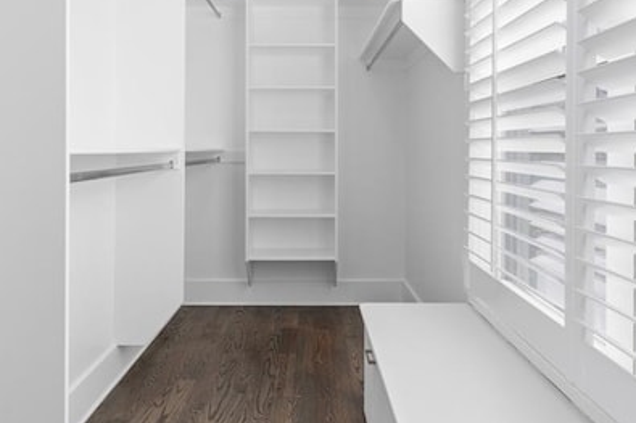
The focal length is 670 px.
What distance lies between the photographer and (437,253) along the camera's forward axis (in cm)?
339

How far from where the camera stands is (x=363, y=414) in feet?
8.76

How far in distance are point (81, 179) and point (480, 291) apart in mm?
1293

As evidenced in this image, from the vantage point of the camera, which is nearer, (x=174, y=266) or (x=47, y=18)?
(x=47, y=18)

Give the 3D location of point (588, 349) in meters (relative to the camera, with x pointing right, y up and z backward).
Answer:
(0.55, -0.28, -1.33)

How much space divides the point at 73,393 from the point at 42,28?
1.63 m

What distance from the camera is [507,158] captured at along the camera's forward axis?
197cm

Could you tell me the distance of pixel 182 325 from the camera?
13.5ft

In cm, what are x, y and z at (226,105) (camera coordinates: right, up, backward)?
(-62, 73, -457)

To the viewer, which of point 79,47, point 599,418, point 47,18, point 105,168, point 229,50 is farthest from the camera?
point 229,50

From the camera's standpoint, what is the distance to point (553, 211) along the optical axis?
1686 mm

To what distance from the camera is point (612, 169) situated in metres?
1.16

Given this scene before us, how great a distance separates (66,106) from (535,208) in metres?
1.26

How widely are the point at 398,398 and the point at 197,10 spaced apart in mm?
3619

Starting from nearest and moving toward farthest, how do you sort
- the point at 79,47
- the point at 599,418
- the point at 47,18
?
the point at 599,418 → the point at 47,18 → the point at 79,47

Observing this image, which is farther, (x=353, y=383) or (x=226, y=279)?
(x=226, y=279)

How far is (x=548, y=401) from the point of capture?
144cm

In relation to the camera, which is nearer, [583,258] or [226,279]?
[583,258]

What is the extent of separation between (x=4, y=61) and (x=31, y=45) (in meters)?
0.08

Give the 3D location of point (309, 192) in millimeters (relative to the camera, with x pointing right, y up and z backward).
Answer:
(-50, 135, -4581)

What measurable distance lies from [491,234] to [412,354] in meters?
0.46

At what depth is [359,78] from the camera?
4.51 meters

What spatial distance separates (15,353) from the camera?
1754mm
